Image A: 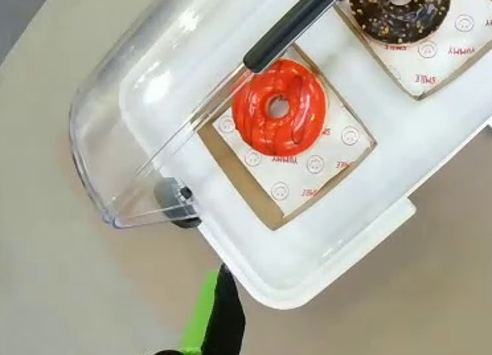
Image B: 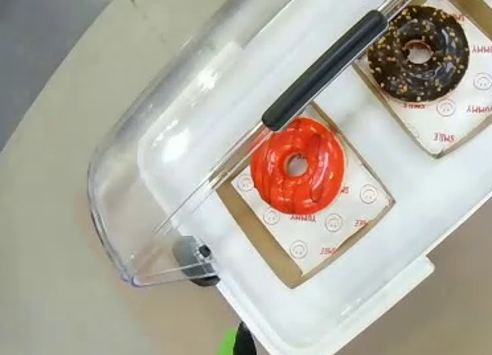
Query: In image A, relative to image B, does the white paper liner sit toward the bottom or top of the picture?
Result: Top.
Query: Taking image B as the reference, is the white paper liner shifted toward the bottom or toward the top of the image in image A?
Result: Toward the top.
